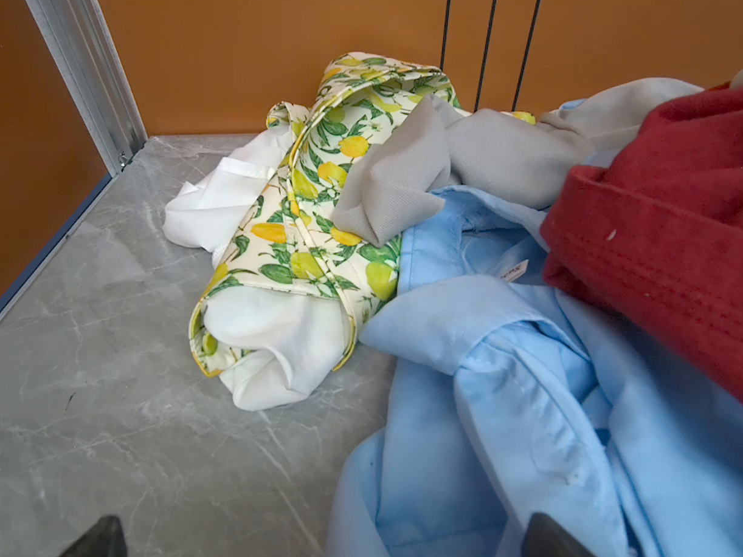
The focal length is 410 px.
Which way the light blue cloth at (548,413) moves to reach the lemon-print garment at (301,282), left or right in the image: left.
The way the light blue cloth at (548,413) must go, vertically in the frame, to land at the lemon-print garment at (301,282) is up.
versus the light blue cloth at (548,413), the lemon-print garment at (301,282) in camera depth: farther
